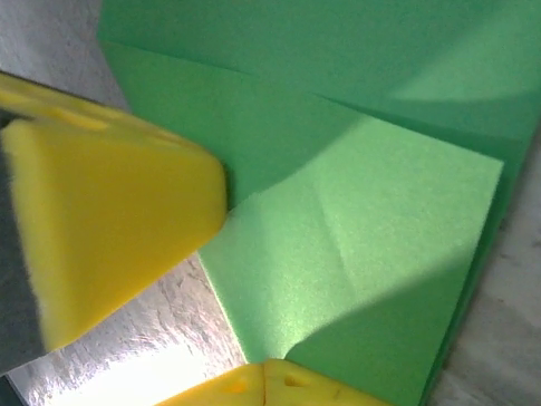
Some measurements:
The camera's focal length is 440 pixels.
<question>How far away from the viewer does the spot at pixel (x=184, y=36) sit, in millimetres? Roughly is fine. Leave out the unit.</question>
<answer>91</answer>
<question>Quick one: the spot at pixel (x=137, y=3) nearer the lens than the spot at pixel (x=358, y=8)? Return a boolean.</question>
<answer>false</answer>
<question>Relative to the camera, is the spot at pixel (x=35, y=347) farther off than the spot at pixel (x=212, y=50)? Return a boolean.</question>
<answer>false</answer>
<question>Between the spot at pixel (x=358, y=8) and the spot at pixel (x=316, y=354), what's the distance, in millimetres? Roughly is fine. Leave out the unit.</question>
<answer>59</answer>
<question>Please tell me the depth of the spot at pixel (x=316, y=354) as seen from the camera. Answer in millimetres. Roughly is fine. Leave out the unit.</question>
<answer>81</answer>
